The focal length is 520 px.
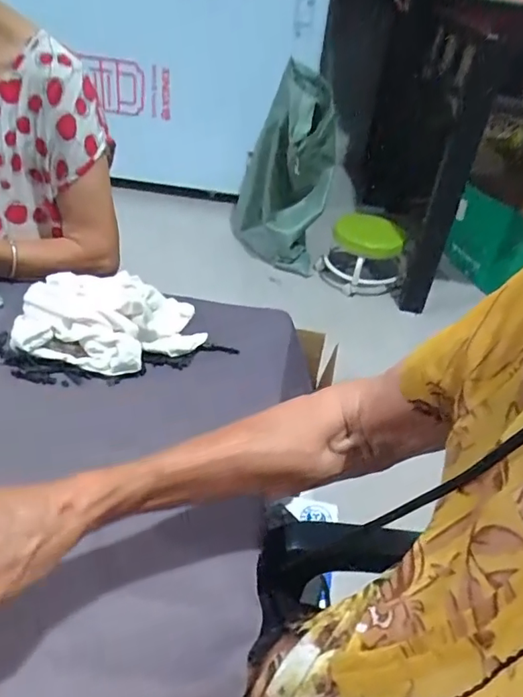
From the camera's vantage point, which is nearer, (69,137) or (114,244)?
(69,137)

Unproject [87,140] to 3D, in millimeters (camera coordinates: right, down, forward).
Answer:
(-226, -271, 683)

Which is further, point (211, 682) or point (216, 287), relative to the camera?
point (216, 287)

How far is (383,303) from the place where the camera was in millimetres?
1829

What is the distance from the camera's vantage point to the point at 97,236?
723mm

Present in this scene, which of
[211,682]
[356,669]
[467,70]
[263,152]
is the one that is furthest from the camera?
[263,152]

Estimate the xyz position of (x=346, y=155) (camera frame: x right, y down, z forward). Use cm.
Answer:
(35.6, -80.6, 218.6)

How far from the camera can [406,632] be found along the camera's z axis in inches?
10.56

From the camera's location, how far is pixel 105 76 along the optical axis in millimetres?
1960

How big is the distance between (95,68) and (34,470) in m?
1.833

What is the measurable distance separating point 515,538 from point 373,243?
67.60 inches

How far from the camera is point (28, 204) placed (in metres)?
0.735

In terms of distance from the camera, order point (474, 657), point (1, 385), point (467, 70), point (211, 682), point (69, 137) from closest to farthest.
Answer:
point (474, 657), point (211, 682), point (1, 385), point (69, 137), point (467, 70)

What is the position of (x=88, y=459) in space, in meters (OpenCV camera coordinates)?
(-0.180, 0.115, 0.543)

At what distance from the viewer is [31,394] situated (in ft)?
1.803

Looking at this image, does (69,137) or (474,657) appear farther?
(69,137)

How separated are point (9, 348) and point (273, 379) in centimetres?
31.1

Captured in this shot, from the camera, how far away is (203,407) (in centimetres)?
61.1

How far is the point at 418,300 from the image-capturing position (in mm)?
1839

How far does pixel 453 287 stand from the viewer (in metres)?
1.880

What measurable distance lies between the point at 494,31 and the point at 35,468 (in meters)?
1.584

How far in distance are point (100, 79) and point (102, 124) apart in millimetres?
1531

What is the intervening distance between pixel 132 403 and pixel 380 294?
1.400 meters
